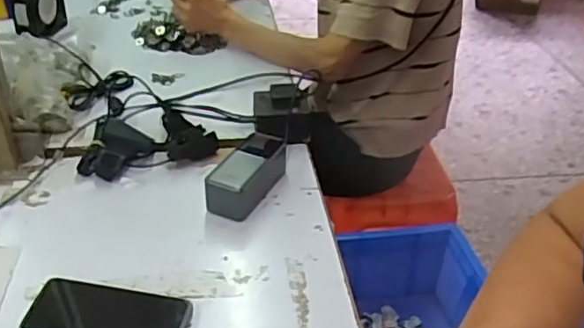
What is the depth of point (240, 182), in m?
0.74
